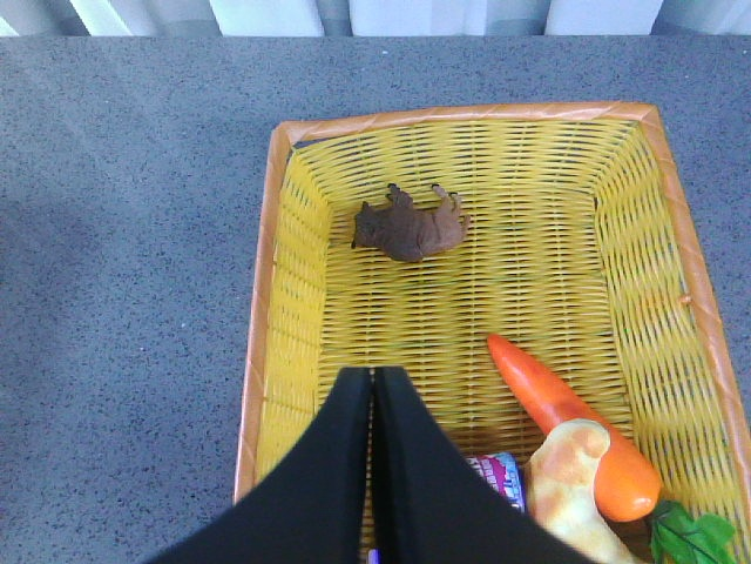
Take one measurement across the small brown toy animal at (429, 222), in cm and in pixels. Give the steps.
True span: about 8.8 cm
Edge pixels: (356, 221), (469, 224)
Span in pixels = sqrt((469 - 356)^2 + (224 - 221)^2) = 113 px
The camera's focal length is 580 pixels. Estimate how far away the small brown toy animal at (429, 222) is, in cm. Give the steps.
Depth = focal length * true span / span in pixels = 580 * 8.8 / 113 = 45.2 cm
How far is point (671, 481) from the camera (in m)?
0.35
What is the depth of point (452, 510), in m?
0.07
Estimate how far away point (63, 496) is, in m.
0.40
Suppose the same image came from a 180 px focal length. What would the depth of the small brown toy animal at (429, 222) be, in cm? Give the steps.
Depth = focal length * true span / span in pixels = 180 * 8.8 / 113 = 14.0 cm
